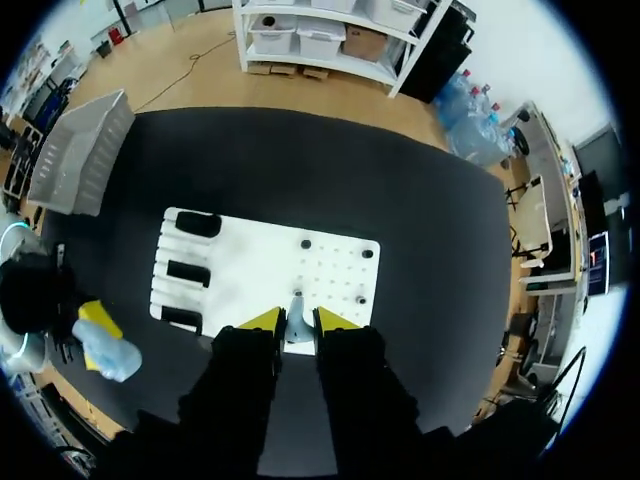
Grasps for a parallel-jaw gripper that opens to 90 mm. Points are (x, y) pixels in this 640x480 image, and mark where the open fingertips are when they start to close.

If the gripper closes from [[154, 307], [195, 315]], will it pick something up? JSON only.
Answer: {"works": false, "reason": "finger_hits_object"}

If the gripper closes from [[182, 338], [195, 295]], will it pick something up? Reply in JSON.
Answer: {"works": true}

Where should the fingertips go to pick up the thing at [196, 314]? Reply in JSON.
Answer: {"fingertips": [[181, 332], [190, 301]]}

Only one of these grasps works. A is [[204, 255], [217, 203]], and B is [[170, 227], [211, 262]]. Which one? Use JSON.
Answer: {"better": "A", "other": "slips"}

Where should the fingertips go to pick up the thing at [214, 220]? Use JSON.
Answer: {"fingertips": [[198, 245], [207, 208]]}

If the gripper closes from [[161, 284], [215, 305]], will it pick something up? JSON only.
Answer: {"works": false, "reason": "misses"}

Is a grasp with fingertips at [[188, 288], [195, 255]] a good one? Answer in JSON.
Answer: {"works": true}

